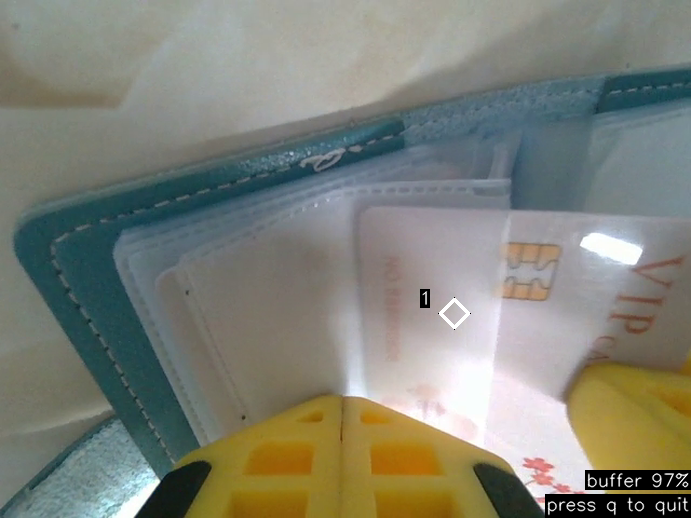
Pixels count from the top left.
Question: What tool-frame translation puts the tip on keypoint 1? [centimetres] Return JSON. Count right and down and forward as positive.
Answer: {"right_cm": 2.1, "down_cm": -2.9, "forward_cm": -0.2}

